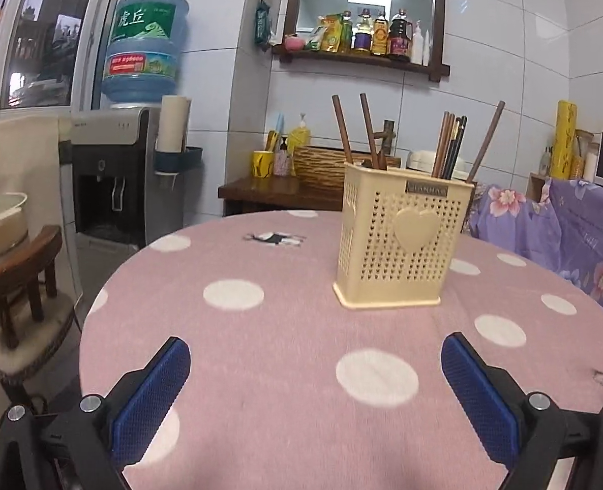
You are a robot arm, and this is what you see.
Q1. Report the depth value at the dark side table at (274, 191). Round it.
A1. 98 cm.

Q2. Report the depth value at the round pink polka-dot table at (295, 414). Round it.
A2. 20 cm.

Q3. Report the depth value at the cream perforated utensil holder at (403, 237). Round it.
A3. 32 cm.

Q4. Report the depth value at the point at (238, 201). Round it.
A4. 106 cm.

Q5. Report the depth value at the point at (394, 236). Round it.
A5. 32 cm.

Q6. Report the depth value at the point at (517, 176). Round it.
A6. 119 cm.

